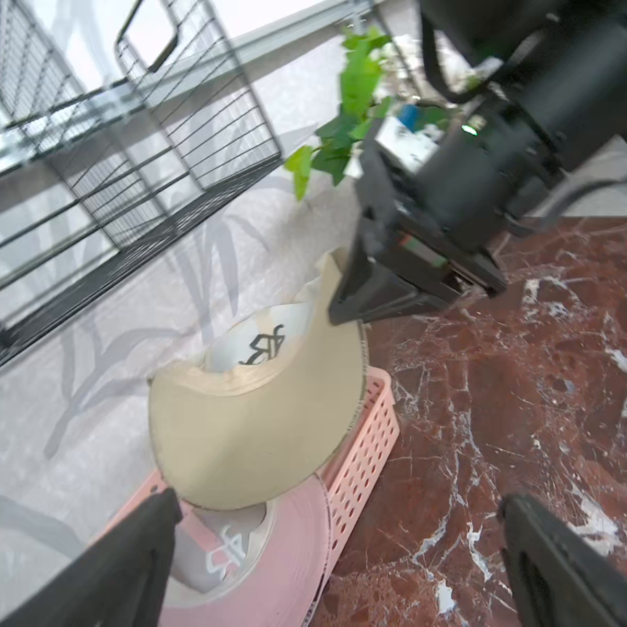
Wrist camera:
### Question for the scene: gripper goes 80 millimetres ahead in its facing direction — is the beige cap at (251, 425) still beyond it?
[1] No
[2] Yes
[2]

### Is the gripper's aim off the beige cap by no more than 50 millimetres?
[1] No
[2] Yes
[1]

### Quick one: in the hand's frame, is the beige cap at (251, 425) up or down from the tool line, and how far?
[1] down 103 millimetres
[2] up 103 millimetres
[1]

